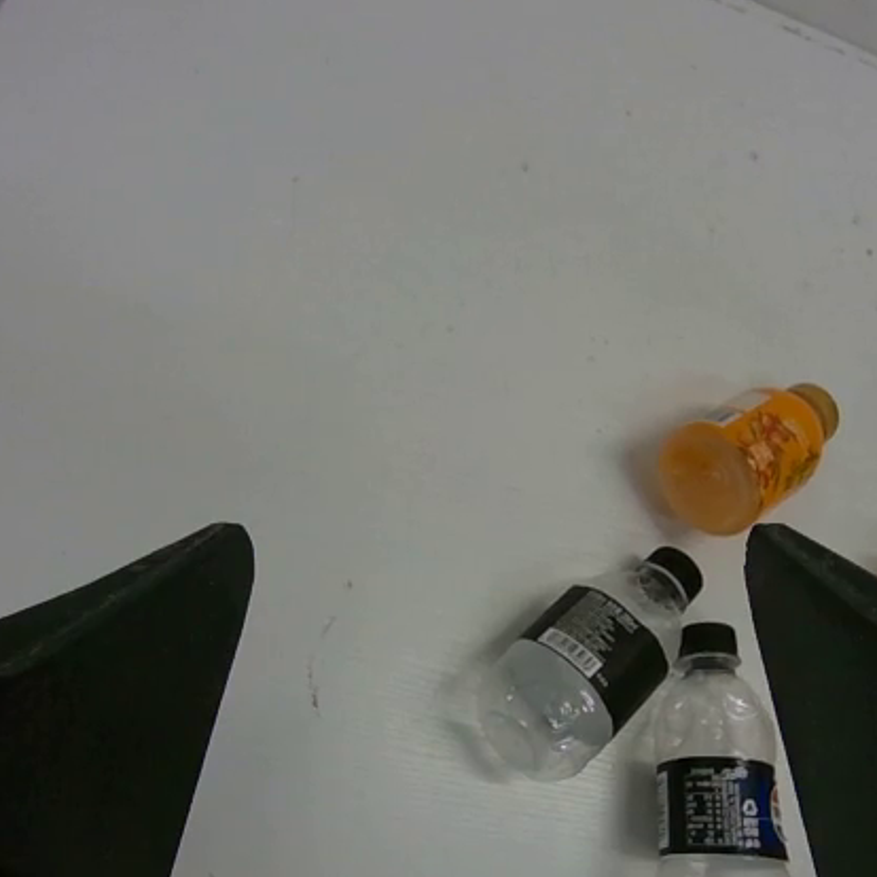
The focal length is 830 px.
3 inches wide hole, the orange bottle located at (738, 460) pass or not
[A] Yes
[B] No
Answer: [A]
